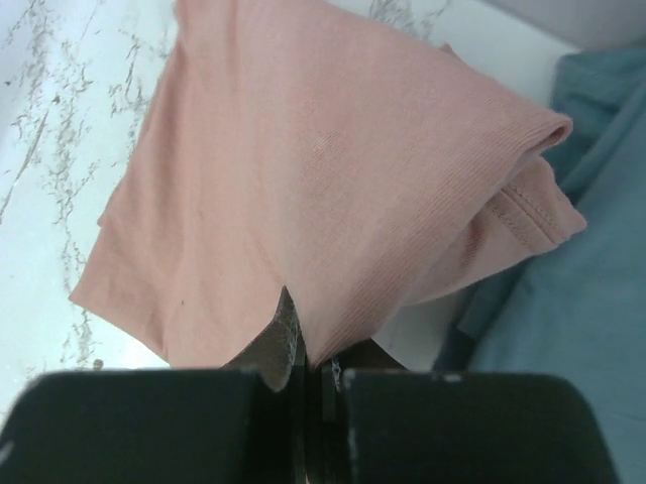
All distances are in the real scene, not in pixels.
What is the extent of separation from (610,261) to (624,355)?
39 mm

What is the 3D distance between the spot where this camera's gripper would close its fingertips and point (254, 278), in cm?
5.4

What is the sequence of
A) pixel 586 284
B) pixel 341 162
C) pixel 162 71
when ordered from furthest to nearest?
pixel 162 71 > pixel 586 284 > pixel 341 162

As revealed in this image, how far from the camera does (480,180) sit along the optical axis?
0.324 ft

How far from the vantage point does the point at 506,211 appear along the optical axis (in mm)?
130

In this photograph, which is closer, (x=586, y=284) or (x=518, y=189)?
(x=518, y=189)

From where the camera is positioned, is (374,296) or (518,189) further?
(518,189)

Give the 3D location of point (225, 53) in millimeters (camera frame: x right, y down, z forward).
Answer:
(-49, -97, 201)

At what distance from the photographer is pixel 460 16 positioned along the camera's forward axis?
8.90 inches

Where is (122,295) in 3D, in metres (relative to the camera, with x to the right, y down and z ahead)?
(-0.124, 0.033, 0.246)

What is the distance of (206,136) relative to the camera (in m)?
0.218

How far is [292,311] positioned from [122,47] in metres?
0.232

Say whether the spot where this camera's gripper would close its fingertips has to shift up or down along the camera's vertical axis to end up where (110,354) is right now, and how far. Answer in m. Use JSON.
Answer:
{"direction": "down", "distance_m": 0.054}

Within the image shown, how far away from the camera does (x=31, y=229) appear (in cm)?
26.5

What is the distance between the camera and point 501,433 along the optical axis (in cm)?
3.1

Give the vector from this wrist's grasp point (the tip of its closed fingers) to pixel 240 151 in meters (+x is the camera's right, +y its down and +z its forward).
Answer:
(-0.038, -0.066, 0.047)

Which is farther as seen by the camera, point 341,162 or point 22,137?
point 22,137

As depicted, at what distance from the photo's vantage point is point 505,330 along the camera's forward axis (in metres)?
0.177

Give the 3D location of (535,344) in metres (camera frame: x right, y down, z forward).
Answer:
(0.094, 0.045, 0.172)

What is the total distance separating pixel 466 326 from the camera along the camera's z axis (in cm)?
18.9

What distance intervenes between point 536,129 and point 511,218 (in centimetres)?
4.0

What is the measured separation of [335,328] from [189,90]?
0.188 metres

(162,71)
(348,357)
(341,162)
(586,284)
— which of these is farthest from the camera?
(162,71)

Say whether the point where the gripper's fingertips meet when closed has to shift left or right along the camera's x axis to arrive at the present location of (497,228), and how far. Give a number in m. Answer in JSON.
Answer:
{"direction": "right", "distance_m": 0.061}

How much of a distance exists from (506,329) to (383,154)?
112mm

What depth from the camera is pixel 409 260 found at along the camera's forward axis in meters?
0.097

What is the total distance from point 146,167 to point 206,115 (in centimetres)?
5.0
